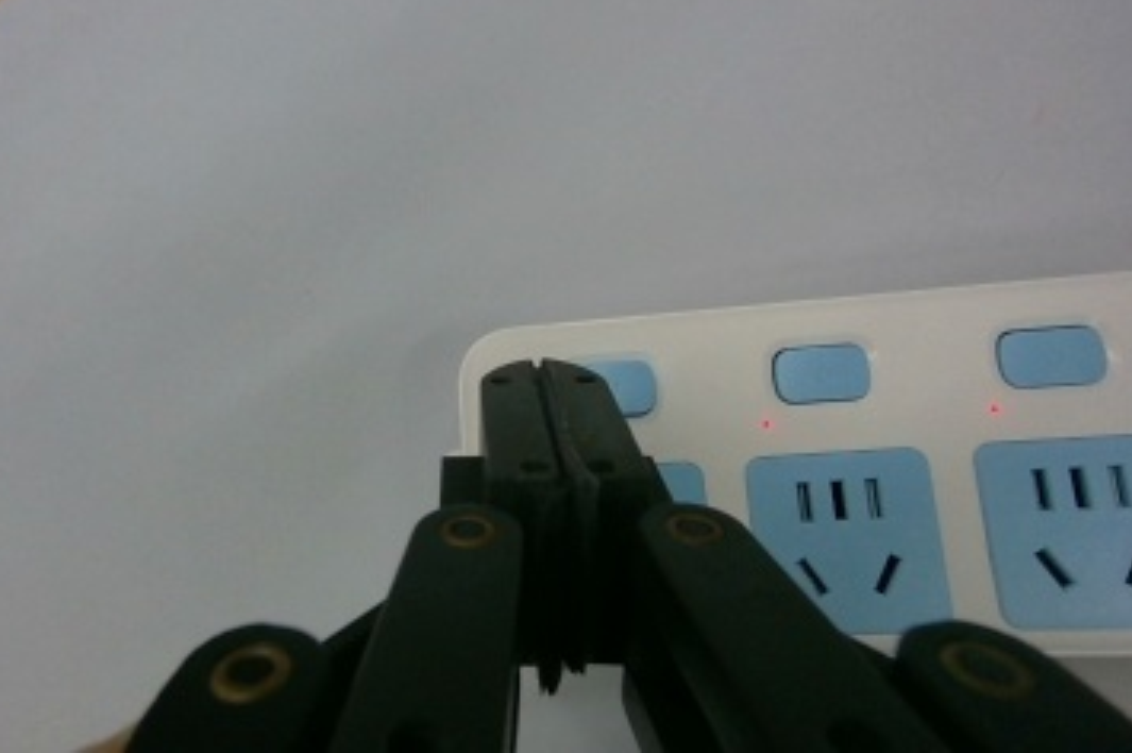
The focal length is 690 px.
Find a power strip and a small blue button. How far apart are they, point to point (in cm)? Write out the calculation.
Power strip: at (916, 429), depth ≈ 13.5 cm
Small blue button: at (1047, 355), depth ≈ 13.3 cm
Gap across the image ≈ 2.9 cm
Depth gap = 13.5 − 13.3 = 0.2 cm
Distance = √(gap across the image² + depth gap²) = √(2.9² + 0.2²) = 2.9 cm
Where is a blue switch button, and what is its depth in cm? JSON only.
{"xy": [629, 378], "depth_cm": 14.6}
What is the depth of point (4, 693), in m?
0.187
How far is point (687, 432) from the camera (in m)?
0.142
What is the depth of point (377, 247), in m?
0.192
